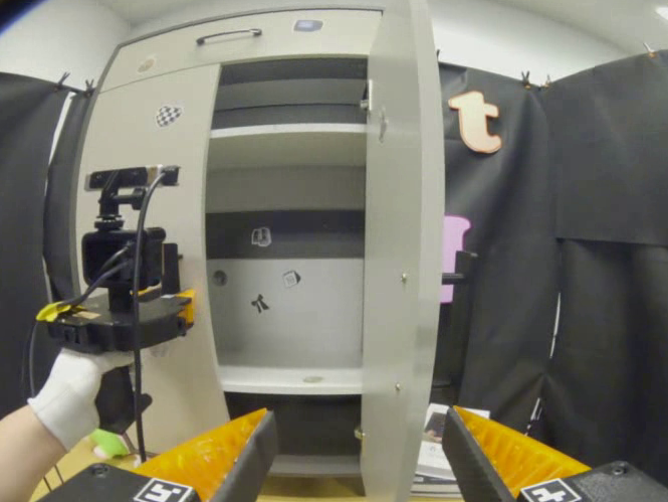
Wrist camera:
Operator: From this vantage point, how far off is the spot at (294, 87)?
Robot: The depth is 572 millimetres.
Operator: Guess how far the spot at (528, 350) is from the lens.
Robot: Around 979 millimetres.
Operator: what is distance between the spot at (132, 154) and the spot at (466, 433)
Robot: I'd say 560 millimetres.
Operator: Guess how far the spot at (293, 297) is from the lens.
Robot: I'd say 776 millimetres.
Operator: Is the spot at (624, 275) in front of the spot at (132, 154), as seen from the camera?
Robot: No
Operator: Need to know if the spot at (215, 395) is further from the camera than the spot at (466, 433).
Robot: Yes
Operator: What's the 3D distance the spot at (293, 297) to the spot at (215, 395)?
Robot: They're about 361 millimetres apart.
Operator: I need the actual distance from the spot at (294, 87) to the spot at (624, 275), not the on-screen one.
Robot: Roughly 1050 millimetres in a straight line.
